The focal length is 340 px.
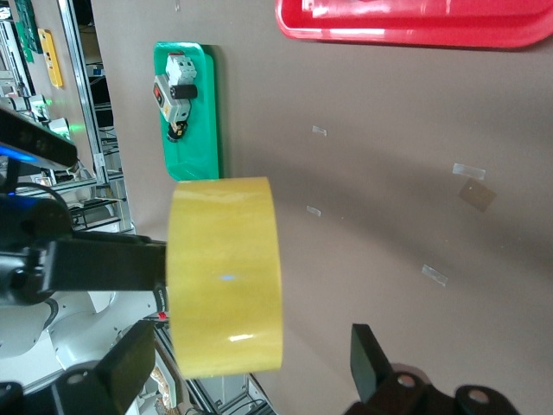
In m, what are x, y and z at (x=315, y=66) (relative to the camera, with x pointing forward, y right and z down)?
(0.458, 0.051, -0.196)

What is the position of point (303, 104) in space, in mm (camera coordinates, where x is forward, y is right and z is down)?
(496, 37, -155)

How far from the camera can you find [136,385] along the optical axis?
13.0 cm

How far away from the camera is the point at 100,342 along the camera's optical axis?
2.734 ft

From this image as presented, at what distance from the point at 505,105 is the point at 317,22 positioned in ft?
0.798

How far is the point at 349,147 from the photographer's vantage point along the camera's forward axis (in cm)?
44.9

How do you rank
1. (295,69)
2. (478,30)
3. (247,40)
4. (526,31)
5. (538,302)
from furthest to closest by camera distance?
1. (247,40)
2. (295,69)
3. (538,302)
4. (478,30)
5. (526,31)

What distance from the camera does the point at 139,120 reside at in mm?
1115

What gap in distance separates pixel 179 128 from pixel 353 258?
21.48 inches

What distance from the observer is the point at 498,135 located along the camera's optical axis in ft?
1.008

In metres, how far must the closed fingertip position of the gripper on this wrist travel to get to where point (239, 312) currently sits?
0.014

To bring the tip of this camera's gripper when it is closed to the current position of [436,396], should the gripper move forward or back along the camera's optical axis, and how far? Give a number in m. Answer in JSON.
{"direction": "back", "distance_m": 0.060}

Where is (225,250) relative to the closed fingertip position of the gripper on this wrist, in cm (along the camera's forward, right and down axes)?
(1.0, -1.7, -3.8)

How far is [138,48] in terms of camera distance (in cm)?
95.6

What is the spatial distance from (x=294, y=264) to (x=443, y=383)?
11.56 inches

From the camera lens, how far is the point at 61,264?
17.1 cm

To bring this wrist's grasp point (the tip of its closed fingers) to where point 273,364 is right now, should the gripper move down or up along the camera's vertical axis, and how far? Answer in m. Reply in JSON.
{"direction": "down", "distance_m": 0.026}

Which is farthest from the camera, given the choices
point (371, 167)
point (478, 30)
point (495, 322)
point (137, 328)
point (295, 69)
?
point (295, 69)

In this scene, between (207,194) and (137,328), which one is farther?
(207,194)

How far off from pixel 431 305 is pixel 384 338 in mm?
111

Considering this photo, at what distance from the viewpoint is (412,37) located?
32.5 centimetres

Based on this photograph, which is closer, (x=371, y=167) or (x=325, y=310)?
(x=371, y=167)

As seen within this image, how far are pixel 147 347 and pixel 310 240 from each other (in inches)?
17.19

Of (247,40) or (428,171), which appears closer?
(428,171)

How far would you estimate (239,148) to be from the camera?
2.179 feet

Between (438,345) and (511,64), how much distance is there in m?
0.325

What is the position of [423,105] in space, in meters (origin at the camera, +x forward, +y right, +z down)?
(0.355, 0.155, -0.111)
